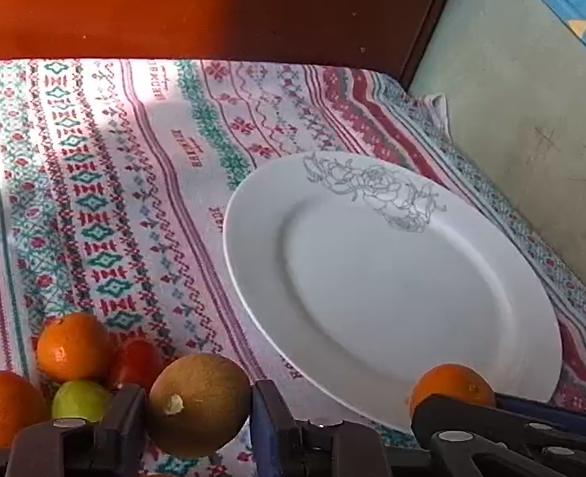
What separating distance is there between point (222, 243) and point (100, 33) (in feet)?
0.61

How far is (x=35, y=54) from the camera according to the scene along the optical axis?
1.216 ft

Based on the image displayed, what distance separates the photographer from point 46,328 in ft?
0.70

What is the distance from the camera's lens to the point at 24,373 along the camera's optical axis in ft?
0.71

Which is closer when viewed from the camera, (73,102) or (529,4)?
(73,102)

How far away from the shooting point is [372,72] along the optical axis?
1.645 feet

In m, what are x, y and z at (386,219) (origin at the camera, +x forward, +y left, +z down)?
(0.367, -0.058, -0.012)

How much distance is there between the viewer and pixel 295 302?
0.29m

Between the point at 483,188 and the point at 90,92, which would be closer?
the point at 90,92

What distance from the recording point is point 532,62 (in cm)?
42.5

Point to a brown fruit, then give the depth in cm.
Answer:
(197, 406), 14.0 cm

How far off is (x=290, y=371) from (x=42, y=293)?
0.384 feet

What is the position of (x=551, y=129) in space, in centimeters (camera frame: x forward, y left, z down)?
(41.6, -19.6, -8.1)

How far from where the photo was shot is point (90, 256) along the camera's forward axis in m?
0.27

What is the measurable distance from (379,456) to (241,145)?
1.001 ft

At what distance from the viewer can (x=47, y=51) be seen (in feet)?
1.23

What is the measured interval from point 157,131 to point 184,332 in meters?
0.15

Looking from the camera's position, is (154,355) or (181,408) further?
(154,355)
